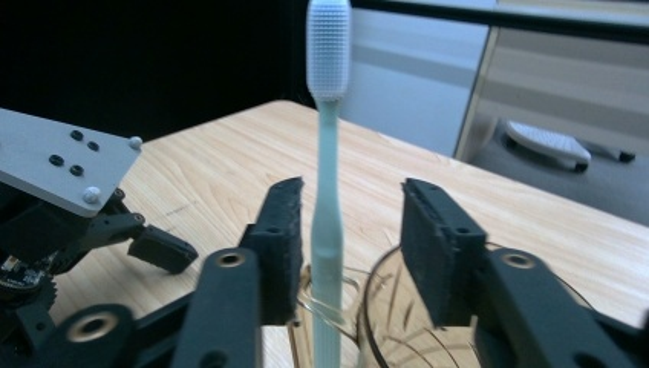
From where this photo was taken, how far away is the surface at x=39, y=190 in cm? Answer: About 11.1 cm
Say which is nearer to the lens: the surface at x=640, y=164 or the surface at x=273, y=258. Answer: The surface at x=273, y=258
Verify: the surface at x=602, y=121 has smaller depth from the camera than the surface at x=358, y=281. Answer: Nope
